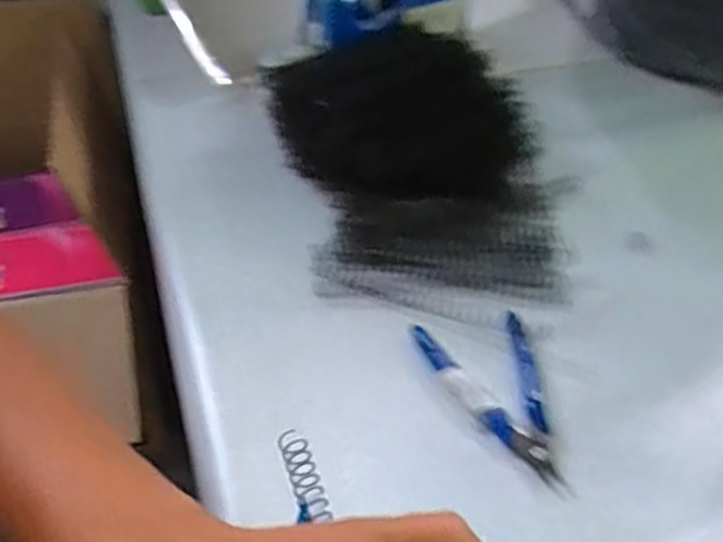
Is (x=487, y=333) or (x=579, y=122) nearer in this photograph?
(x=487, y=333)

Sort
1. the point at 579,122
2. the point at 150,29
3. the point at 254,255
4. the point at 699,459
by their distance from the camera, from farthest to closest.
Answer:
1. the point at 150,29
2. the point at 579,122
3. the point at 254,255
4. the point at 699,459

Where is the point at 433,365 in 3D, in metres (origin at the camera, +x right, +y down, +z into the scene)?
(0.044, 0.058, 0.463)

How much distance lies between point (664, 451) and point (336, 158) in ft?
0.98

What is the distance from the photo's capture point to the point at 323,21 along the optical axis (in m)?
0.65

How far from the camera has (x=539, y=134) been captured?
59.1 centimetres

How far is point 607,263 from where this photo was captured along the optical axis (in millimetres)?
532

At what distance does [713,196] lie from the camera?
0.60 m

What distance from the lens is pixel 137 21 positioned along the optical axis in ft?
2.53

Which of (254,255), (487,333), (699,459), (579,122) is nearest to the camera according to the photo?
(699,459)

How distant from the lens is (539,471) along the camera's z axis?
1.372 ft

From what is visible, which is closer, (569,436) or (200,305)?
(569,436)

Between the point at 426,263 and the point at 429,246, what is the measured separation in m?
0.01

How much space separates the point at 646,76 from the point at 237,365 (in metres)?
0.50

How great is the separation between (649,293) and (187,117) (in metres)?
0.40

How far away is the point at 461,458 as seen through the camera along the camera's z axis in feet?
1.39

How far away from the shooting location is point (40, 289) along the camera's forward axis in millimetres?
675

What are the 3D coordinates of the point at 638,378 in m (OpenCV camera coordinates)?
(0.172, 0.067, 0.471)

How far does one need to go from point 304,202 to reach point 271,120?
9.6 cm

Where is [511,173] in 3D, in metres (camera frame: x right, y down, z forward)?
(0.114, -0.074, 0.569)

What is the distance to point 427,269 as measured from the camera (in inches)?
20.60

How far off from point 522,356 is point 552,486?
0.09 metres

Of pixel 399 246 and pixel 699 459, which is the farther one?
pixel 399 246
